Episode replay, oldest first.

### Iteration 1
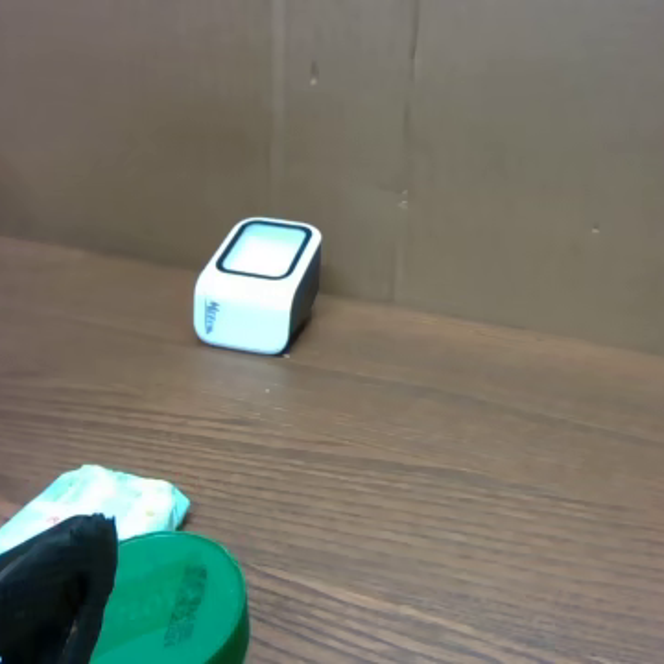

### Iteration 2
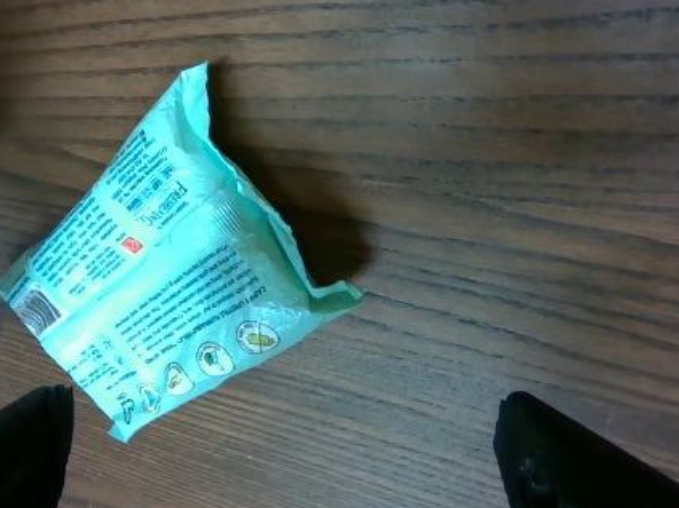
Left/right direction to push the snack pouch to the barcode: left.
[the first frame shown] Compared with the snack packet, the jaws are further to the right in the image.
